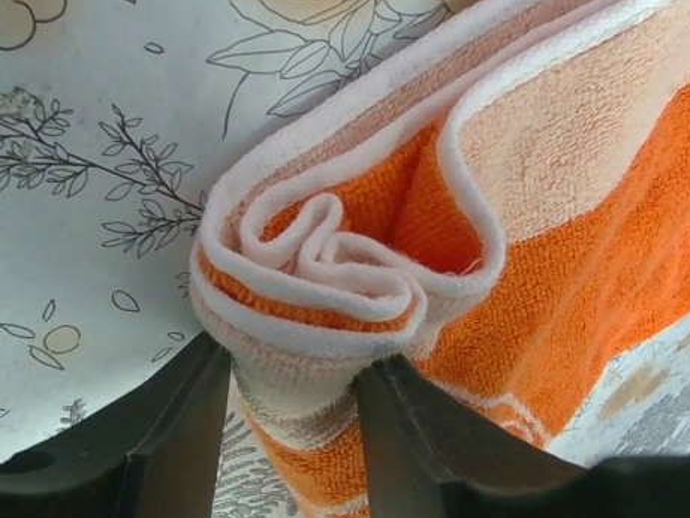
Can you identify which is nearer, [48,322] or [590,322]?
[48,322]

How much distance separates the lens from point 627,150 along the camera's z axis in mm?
167

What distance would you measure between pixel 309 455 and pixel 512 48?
0.340 feet

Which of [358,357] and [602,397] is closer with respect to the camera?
[358,357]

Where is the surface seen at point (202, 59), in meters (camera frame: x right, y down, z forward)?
(-0.024, -0.034, 0.108)

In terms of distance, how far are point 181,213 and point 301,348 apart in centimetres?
3.5

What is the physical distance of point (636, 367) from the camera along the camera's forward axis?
1.260ft

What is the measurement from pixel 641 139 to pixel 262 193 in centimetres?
10.5

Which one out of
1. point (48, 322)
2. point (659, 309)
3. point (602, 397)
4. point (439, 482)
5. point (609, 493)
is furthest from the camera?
point (602, 397)

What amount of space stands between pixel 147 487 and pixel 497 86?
0.336ft

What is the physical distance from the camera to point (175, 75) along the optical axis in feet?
0.35

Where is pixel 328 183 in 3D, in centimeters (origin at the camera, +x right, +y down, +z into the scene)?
(-0.4, -1.5, 12.9)

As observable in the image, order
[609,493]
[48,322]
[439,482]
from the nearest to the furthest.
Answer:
1. [609,493]
2. [439,482]
3. [48,322]

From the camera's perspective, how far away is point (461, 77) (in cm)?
13.3

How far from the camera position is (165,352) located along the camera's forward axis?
0.471 feet

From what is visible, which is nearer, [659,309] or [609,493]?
[609,493]

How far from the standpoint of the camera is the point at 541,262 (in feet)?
0.57

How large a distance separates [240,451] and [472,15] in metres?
0.13

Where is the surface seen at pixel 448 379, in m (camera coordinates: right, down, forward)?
(0.029, 0.035, 0.189)

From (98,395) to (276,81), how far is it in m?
0.08

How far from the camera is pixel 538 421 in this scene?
0.812 ft

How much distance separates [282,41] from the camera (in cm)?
11.5

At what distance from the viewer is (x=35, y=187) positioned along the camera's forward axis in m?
0.10
